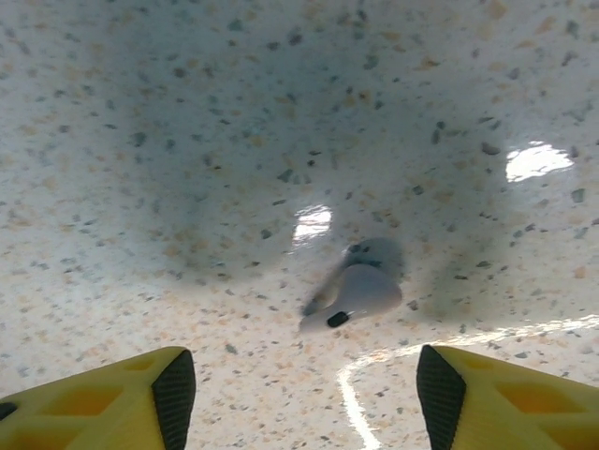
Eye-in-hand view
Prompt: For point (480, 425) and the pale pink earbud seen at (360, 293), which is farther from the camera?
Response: The pale pink earbud seen at (360, 293)

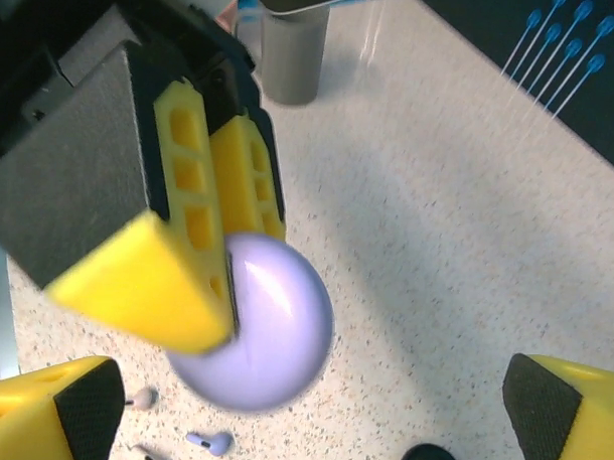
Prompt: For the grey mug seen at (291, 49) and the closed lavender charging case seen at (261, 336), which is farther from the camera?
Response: The grey mug

